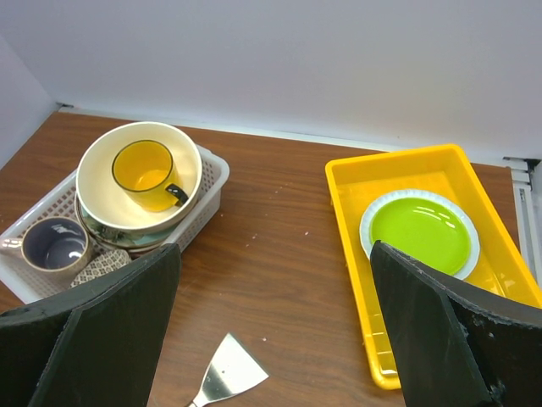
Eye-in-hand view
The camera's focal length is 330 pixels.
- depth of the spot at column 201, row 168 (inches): 19.9
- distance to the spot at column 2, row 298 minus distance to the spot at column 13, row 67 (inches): -8.4
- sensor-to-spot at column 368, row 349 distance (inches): 16.8
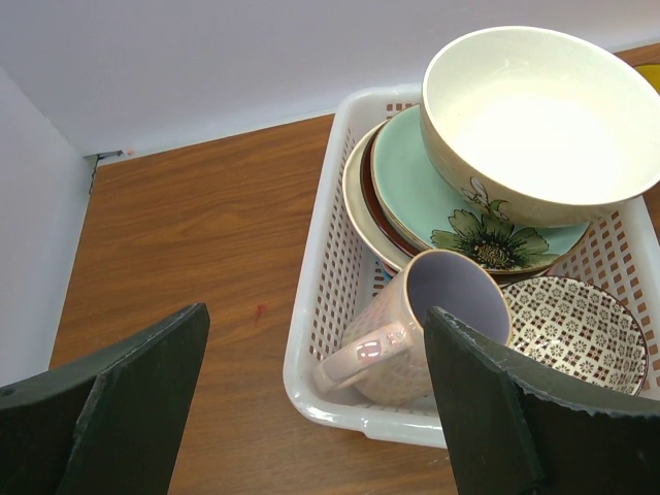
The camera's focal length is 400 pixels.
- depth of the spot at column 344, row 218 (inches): 15.3
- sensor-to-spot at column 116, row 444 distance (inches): 3.4
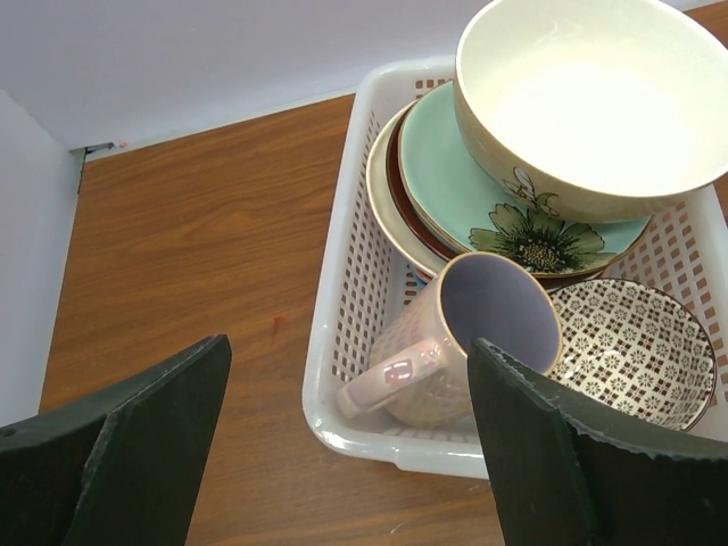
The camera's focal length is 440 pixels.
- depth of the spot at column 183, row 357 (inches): 4.7
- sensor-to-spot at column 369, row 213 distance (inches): 14.6
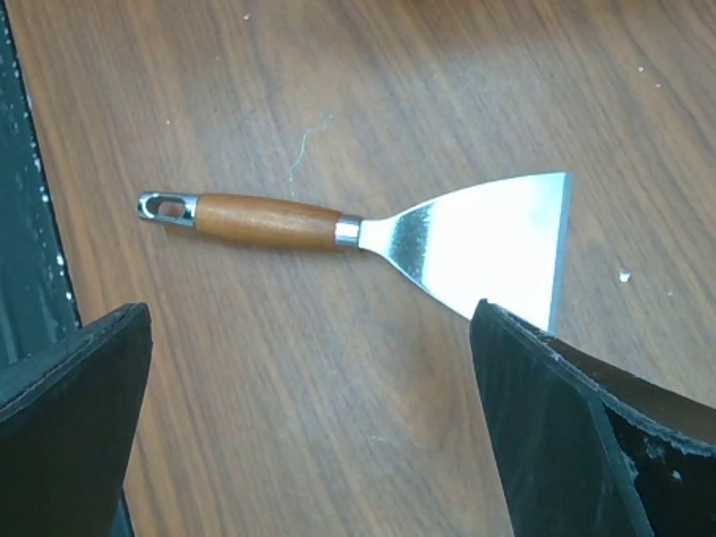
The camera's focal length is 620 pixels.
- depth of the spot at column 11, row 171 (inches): 14.9
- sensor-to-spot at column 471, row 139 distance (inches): 12.9
